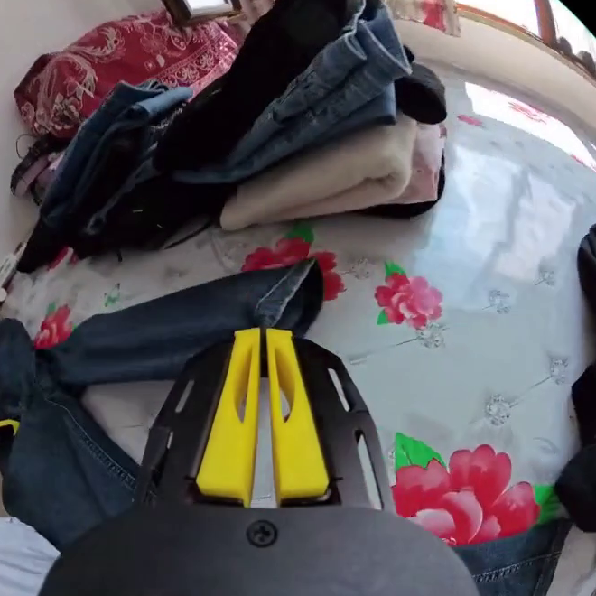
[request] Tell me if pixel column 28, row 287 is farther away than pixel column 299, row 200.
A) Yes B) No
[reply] A
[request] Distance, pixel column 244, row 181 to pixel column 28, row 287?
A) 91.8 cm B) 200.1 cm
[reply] A
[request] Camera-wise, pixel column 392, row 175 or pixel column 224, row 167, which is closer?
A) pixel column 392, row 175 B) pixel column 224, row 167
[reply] A
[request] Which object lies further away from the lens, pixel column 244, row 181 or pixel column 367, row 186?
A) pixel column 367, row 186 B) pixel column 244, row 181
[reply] B
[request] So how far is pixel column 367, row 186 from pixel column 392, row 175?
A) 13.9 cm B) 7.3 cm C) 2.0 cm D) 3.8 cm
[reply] D
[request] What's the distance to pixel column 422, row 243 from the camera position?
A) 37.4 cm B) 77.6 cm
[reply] A
